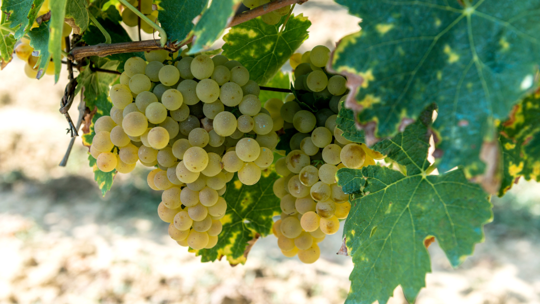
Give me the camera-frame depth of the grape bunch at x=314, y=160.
Its depth is about 30.5 cm.

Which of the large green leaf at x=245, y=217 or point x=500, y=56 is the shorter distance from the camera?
Point x=500, y=56.

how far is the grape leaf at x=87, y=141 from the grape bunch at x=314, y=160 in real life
Estimated: 18.3 cm.

